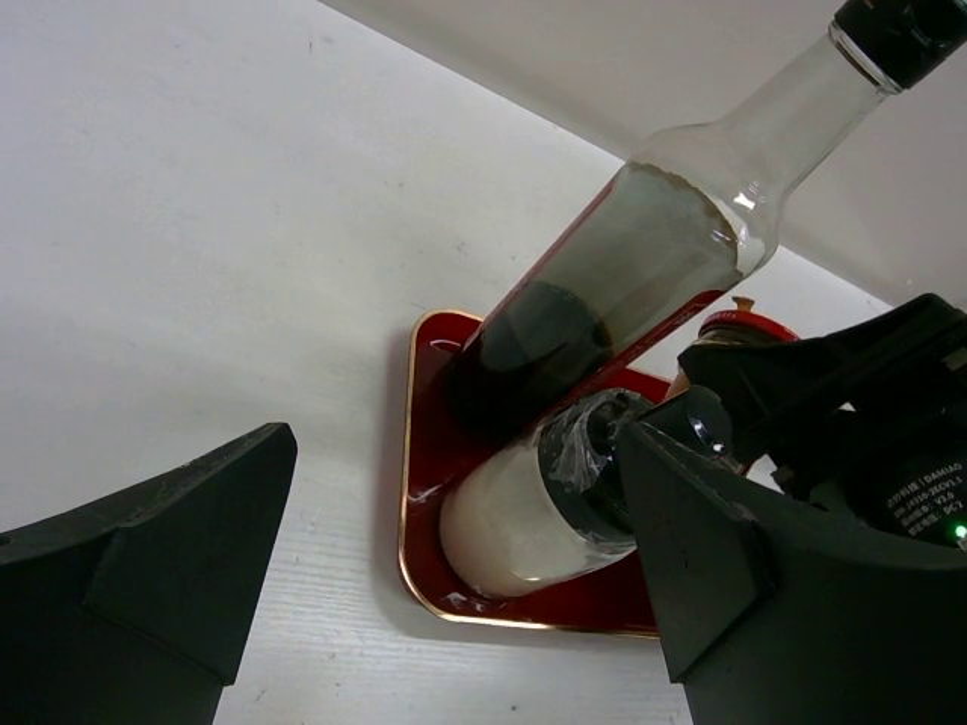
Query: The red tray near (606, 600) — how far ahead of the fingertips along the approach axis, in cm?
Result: 2.3 cm
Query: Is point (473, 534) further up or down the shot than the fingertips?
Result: Down
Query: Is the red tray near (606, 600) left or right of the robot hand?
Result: Right
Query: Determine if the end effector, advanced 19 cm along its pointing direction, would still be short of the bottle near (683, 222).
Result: Nope
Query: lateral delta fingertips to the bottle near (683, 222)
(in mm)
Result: 78 mm right
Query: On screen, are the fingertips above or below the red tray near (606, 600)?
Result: Above
